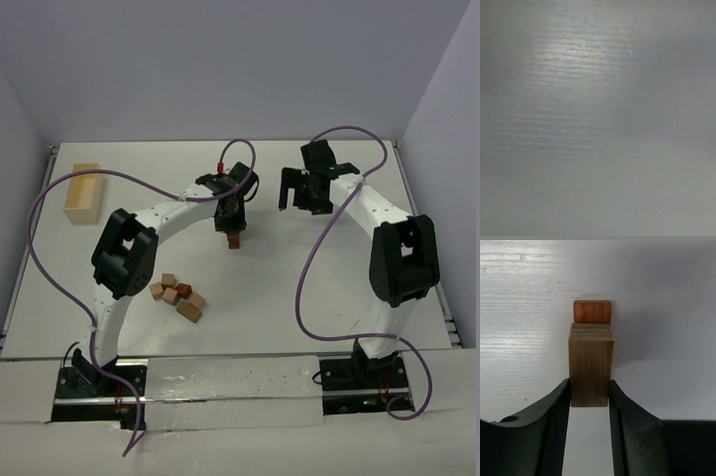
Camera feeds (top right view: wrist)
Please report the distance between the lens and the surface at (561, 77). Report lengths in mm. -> 241
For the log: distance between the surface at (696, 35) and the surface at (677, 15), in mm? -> 14
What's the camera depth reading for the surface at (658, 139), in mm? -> 247
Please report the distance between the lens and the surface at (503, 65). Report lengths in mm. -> 246
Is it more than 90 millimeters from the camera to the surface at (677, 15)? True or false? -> true
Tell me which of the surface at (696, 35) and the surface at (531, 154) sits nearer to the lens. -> surface at (696, 35)
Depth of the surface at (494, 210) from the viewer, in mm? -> 298
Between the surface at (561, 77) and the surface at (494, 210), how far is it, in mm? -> 111
